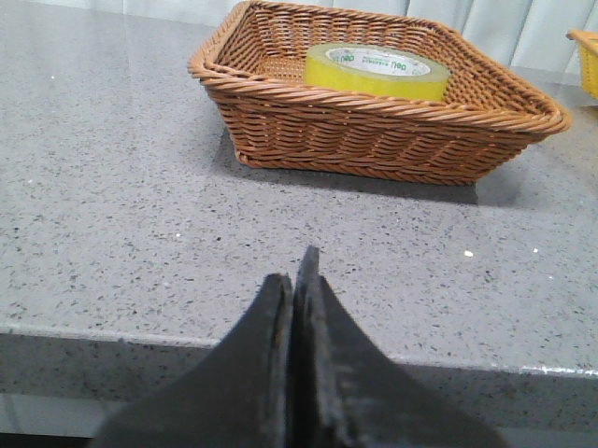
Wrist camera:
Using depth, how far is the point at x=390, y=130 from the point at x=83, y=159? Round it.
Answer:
8 inches
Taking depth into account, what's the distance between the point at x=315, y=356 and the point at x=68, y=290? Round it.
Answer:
6 inches
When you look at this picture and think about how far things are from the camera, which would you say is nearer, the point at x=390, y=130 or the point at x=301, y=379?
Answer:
The point at x=301, y=379
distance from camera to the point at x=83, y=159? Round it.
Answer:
12 inches
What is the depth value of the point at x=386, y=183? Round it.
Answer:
13 inches
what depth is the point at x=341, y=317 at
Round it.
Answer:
3 inches
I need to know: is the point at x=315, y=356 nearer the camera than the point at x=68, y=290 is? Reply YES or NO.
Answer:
YES
